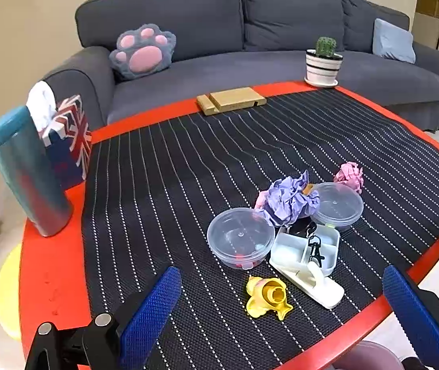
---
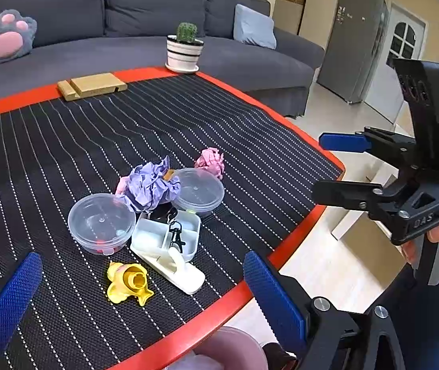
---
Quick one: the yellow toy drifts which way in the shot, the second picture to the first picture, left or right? Right.
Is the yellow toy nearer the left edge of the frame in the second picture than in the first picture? Yes.
